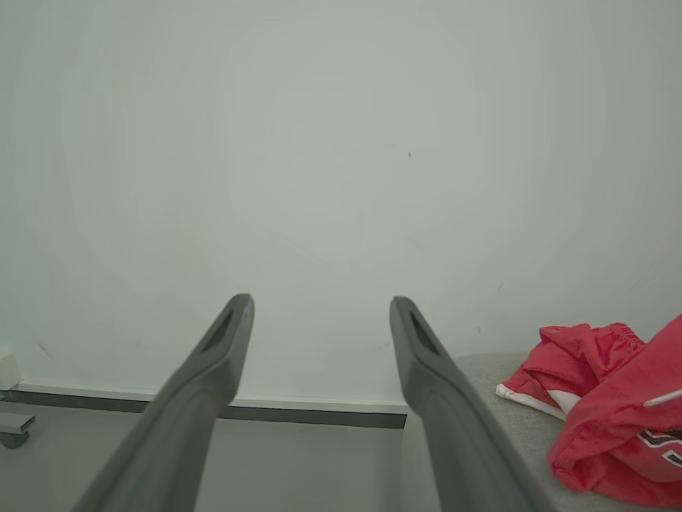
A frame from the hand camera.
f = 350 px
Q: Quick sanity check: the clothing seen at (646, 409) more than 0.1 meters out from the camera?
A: Yes.
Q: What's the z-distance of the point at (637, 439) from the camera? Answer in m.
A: 0.229
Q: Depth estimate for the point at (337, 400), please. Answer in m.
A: 0.772
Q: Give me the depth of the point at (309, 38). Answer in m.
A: 0.584
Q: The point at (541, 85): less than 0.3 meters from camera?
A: No.
